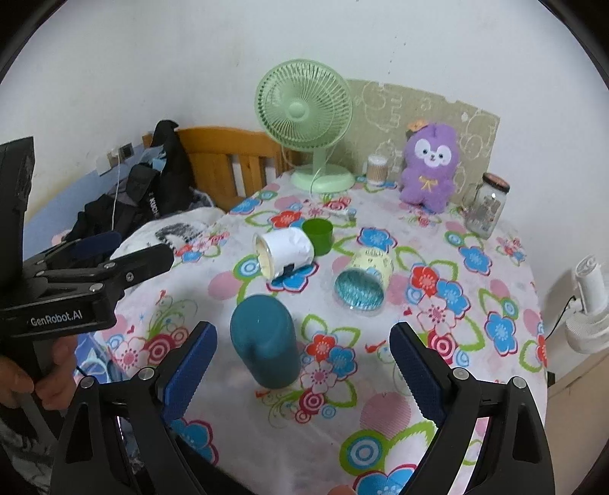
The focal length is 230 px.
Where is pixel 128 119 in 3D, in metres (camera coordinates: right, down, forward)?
(-1.010, -0.819, 0.890)

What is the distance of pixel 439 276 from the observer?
1.167 feet

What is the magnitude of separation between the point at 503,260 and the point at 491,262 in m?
0.048

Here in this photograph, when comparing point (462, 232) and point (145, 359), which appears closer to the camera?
point (145, 359)

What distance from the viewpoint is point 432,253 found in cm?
39.8

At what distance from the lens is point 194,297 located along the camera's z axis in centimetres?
33.5

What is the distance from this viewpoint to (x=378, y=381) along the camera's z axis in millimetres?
239

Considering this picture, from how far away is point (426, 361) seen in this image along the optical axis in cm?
7.8

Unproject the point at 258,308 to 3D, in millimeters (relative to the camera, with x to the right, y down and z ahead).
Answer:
(-37, 41, 193)

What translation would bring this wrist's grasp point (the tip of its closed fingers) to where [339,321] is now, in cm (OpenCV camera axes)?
(4.8, 4.5, 17.4)

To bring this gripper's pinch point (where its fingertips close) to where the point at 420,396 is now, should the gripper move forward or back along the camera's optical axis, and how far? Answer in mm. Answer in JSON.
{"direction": "back", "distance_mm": 55}

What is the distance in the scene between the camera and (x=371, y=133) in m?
0.558

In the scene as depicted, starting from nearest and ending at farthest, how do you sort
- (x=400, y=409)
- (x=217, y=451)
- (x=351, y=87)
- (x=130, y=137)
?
(x=217, y=451), (x=400, y=409), (x=351, y=87), (x=130, y=137)

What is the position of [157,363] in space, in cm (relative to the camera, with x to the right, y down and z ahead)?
(-19.7, 13.9, 25.2)

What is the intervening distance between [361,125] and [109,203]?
3.627 ft

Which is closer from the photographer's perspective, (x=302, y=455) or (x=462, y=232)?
(x=302, y=455)

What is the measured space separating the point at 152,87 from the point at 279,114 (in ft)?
3.208

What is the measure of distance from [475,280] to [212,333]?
1.409 ft

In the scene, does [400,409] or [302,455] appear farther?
[400,409]

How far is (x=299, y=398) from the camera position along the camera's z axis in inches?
9.06

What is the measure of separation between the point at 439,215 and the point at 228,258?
0.483 meters

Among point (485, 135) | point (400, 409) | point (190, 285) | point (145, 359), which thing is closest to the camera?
point (400, 409)

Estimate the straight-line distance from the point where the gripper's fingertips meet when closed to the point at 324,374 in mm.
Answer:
157

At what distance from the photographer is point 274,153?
699mm

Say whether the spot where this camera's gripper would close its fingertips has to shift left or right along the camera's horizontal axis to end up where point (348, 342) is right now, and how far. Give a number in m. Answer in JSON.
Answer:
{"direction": "right", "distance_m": 0.057}

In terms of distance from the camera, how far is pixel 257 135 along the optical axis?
681 millimetres

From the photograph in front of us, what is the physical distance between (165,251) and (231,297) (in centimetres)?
21.6
